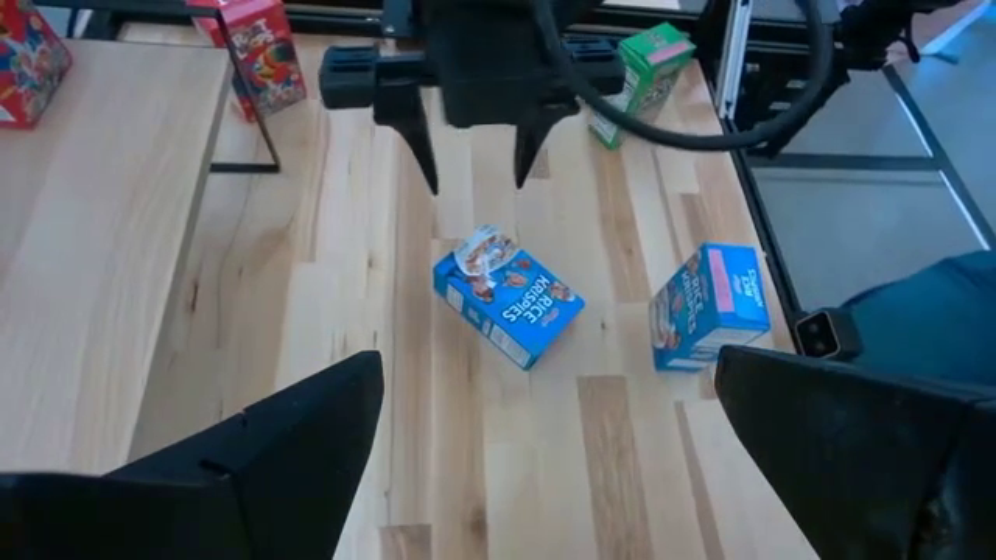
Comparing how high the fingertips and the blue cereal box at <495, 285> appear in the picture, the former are lower.
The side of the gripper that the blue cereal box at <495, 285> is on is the left.
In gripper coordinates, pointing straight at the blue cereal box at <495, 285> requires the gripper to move down.
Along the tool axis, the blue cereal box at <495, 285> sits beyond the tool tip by 33cm.
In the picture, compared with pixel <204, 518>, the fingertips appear higher.
